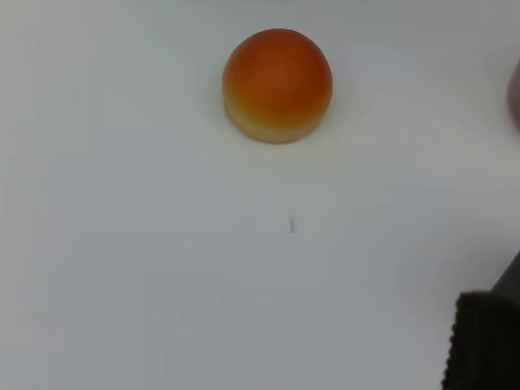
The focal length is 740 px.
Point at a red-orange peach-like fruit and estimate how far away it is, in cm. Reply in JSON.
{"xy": [277, 84], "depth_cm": 42.3}
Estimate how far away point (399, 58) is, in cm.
49.2
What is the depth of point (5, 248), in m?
0.410
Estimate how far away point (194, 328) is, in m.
0.386
